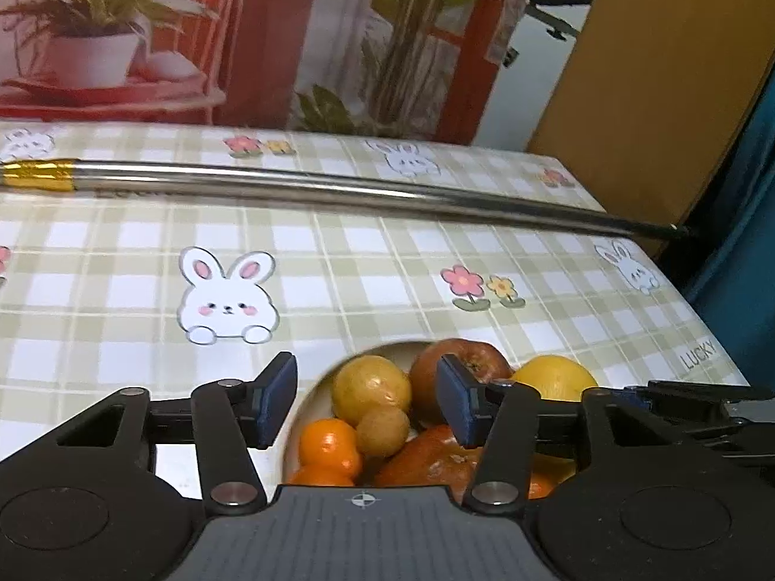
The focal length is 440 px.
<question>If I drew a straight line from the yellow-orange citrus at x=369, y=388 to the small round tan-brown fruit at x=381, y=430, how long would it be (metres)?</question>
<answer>~0.028 m</answer>
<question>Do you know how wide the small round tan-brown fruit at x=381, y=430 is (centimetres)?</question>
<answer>~2.7 cm</answer>
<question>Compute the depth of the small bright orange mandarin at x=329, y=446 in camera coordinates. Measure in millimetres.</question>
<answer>~201 mm</answer>
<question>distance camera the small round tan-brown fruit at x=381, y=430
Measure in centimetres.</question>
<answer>~20.2 cm</answer>
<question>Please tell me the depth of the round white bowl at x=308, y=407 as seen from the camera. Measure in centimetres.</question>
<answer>~22.9 cm</answer>
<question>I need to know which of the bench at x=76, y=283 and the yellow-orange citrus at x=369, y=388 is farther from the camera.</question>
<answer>the bench</answer>
